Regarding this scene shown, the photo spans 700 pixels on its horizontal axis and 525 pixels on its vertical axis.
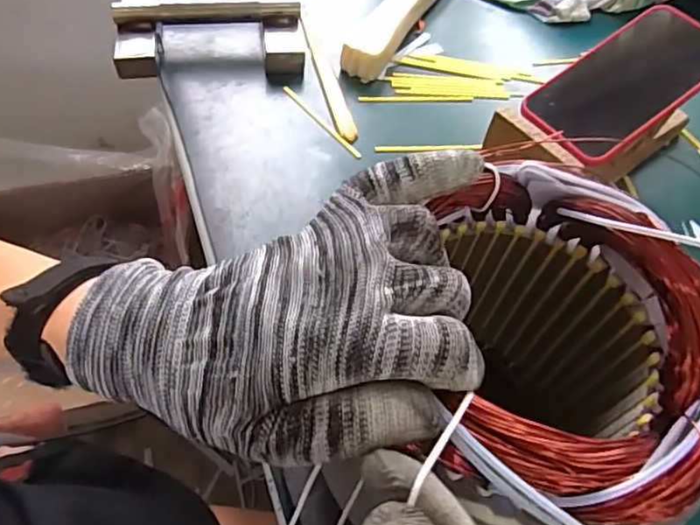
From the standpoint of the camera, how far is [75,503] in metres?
0.47

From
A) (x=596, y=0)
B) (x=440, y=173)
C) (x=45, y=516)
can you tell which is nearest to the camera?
(x=440, y=173)

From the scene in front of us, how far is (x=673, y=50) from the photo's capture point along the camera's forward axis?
64.2 centimetres

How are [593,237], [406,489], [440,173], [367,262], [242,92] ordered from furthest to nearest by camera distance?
1. [242,92]
2. [593,237]
3. [440,173]
4. [367,262]
5. [406,489]

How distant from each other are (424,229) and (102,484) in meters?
0.46

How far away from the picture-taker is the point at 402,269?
197 millimetres

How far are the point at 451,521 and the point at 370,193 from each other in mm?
110

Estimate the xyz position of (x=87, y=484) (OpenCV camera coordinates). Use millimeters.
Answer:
(-237, 198, 516)

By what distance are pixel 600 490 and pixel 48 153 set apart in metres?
0.92

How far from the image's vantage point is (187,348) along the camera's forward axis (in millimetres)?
196

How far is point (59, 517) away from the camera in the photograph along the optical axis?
0.45m

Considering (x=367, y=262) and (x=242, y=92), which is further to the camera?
(x=242, y=92)

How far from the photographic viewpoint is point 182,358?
196 mm

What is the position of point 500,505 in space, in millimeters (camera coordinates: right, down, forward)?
(50, 80, 204)

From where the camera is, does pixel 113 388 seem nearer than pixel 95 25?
Yes

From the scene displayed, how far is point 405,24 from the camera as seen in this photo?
567 millimetres

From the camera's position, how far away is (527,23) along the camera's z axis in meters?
0.63

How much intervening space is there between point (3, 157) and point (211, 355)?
84.8 cm

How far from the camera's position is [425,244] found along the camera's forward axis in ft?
0.67

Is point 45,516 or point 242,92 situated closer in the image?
point 45,516

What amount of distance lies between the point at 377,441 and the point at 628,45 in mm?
623

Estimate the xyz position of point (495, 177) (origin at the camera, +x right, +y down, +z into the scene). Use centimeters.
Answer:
(6.1, -3.7, 24.7)
